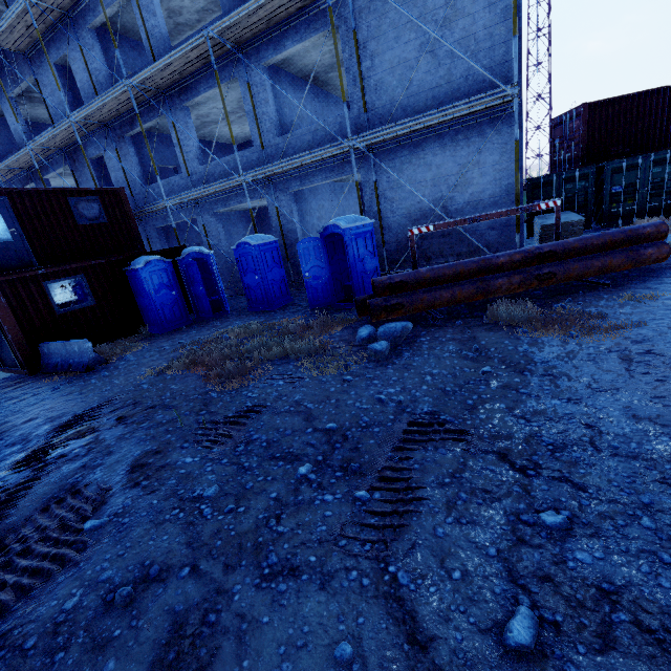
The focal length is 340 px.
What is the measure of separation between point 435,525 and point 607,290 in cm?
685

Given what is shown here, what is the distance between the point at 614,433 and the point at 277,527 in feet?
10.6

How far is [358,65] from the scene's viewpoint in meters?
9.76

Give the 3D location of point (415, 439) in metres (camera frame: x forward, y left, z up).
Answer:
(3.60, -0.86, -1.12)

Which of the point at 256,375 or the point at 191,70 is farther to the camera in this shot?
the point at 191,70

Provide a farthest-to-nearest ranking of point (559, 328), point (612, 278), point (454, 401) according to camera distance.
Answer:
point (612, 278) > point (559, 328) > point (454, 401)

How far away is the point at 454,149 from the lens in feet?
31.7

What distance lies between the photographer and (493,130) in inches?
353

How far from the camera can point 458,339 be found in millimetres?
5988

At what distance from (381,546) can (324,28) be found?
13136 mm

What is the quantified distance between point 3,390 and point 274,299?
722 centimetres

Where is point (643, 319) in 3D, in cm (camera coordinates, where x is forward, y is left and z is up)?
(532, -488, 26)

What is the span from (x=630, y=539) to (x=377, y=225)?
1055cm

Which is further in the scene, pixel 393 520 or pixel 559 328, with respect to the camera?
pixel 559 328

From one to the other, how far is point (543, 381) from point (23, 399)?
9.85 m

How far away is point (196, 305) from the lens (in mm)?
11578

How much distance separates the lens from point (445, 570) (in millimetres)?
2256

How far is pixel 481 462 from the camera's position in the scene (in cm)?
312

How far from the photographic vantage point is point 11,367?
955 cm

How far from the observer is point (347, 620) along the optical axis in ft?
6.85

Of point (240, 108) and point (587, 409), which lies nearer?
point (587, 409)

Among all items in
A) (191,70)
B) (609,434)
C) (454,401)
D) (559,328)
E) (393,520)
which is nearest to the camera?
(393,520)

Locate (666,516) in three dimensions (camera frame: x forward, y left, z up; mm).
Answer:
(2346, -2313, -1264)
